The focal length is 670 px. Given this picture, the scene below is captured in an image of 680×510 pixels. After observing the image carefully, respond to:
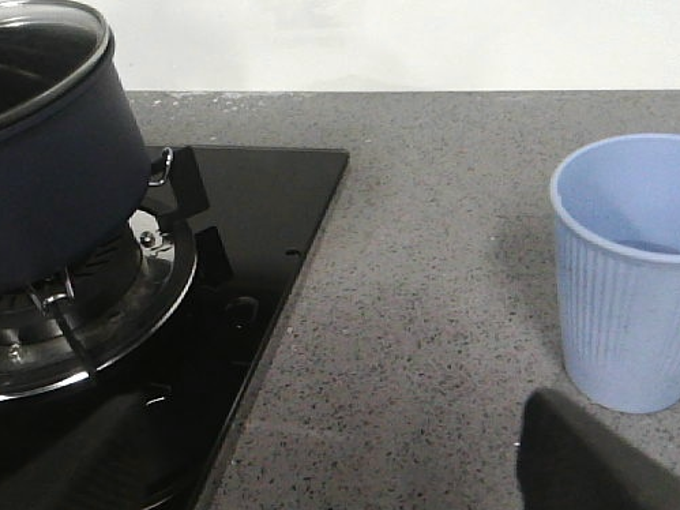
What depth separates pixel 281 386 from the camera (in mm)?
346

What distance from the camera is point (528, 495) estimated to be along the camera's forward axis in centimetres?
11.2

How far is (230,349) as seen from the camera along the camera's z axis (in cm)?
36.1

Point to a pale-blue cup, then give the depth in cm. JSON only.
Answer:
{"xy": [657, 266], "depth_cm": 22.9}

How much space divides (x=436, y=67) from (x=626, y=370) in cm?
33.3

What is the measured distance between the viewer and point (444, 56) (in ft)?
1.752

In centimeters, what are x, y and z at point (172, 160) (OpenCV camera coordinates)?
(-10.2, -5.8, 40.8)

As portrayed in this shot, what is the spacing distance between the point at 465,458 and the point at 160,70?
46.3 cm

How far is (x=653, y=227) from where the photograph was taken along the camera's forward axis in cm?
29.4

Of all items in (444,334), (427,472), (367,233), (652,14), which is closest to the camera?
(427,472)

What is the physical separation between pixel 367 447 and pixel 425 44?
343mm

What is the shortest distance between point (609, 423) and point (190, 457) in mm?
193

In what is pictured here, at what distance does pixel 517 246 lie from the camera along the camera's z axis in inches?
15.76

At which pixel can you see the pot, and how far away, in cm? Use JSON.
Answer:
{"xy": [15, 177], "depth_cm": 29.7}

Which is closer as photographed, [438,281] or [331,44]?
[438,281]

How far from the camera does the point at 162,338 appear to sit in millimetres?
374

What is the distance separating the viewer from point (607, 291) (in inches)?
9.81

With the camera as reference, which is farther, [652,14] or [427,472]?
[652,14]

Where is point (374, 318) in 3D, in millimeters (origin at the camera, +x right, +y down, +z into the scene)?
(19, 36, 373)
